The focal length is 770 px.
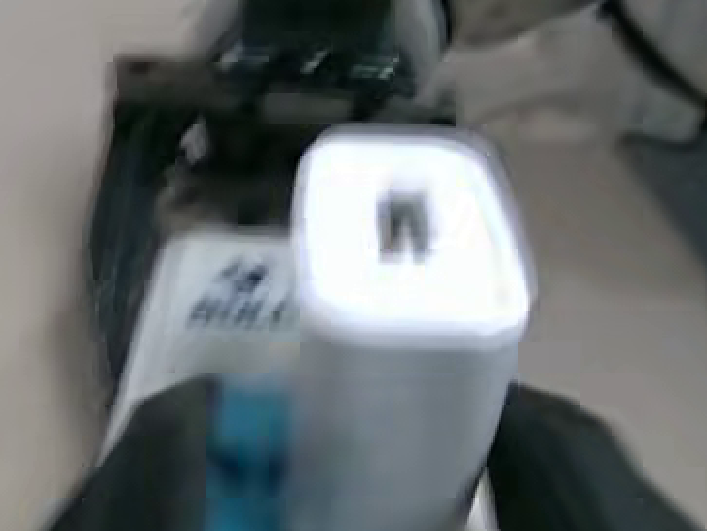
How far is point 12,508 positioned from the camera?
0.13m

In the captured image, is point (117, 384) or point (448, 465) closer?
point (448, 465)

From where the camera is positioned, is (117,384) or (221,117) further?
(221,117)

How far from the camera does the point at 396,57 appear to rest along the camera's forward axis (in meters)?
0.18

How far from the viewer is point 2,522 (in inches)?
5.17

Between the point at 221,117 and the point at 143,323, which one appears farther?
the point at 221,117

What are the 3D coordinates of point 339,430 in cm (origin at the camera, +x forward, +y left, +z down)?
(7.6, 0.1, 1.7)

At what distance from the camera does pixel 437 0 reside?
0.23 m

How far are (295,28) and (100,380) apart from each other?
0.09 m

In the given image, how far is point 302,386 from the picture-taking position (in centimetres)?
7.7

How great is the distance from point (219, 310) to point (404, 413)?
0.214 feet

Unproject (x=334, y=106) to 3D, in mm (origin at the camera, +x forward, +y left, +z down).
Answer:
(169, 5, -34)

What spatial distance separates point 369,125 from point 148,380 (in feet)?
0.27

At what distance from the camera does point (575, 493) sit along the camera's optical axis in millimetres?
76

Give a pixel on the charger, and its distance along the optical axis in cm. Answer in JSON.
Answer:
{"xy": [396, 323], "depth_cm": 7.1}

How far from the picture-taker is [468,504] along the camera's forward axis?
0.286ft

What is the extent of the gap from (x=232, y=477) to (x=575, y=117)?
0.24 m

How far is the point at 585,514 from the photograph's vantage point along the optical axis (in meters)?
0.07
